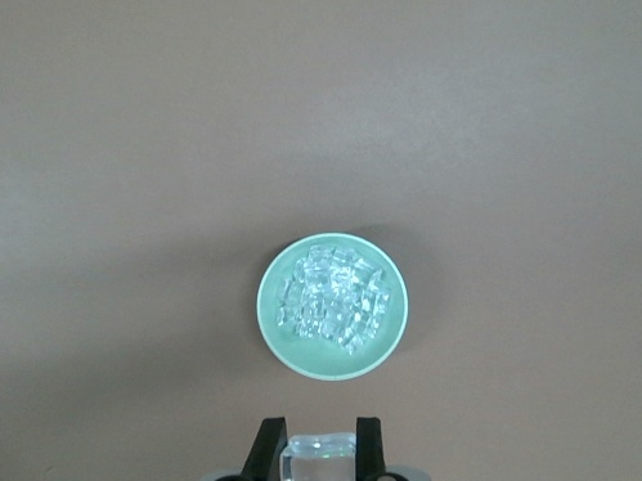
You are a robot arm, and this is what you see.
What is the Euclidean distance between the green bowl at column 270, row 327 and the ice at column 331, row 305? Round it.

6 cm

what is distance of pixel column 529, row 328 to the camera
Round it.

49 cm

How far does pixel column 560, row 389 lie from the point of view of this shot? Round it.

50 cm

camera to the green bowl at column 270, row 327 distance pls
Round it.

46 cm

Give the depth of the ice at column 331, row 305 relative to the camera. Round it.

47 cm

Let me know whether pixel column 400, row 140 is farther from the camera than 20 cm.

yes

